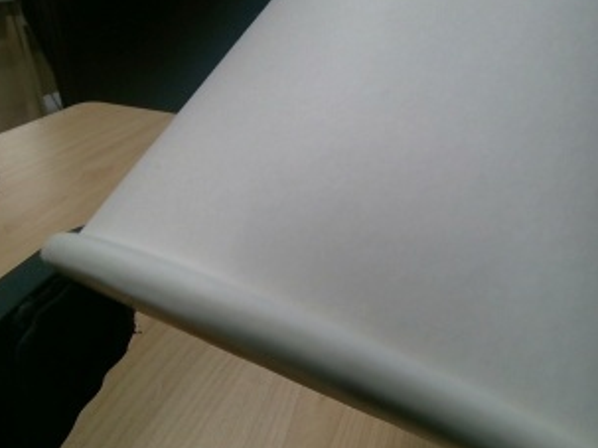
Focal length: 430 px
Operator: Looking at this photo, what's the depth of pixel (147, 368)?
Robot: 233 millimetres
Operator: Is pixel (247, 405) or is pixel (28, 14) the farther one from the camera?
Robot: pixel (28, 14)
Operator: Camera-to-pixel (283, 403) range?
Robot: 219 millimetres
